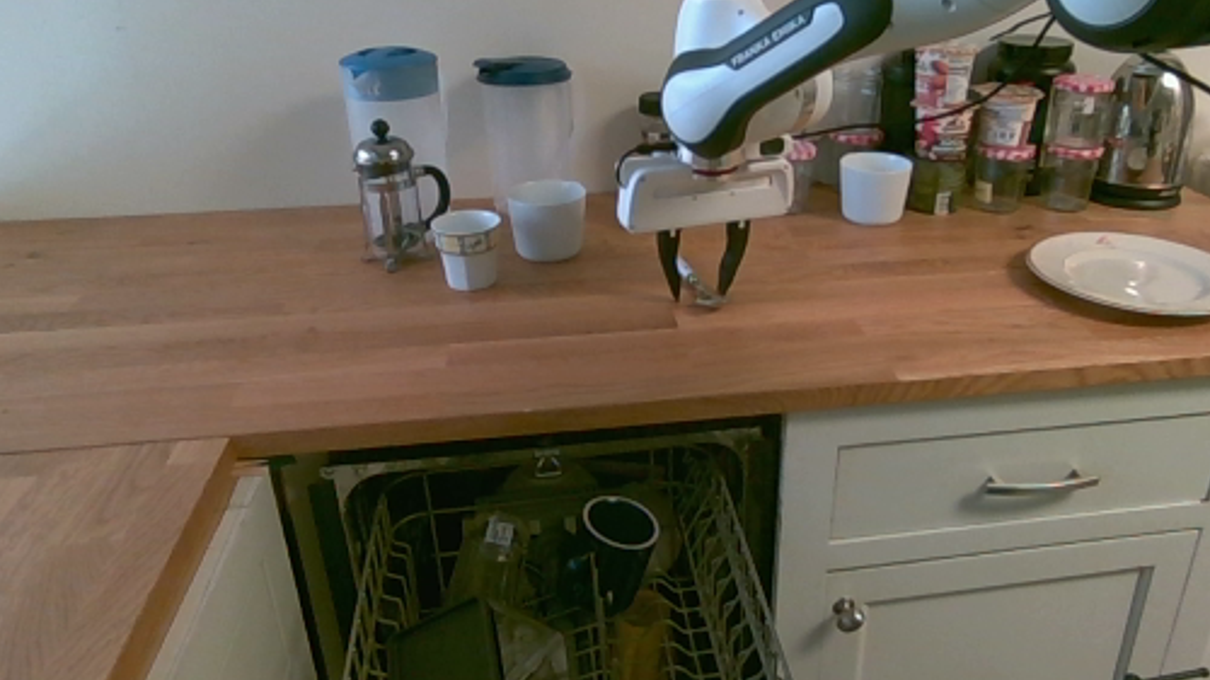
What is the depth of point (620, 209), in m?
1.045
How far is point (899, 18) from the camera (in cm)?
74.1
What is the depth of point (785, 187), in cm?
108.3
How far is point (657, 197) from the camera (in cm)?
103.9
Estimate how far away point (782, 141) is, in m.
1.040
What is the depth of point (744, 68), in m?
0.819
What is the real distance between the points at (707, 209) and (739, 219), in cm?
4.3
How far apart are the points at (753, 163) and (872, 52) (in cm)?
28.9
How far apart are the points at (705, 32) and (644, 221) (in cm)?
21.0
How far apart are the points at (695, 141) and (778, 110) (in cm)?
8.3
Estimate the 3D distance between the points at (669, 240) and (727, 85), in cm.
27.2
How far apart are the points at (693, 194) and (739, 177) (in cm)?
5.6
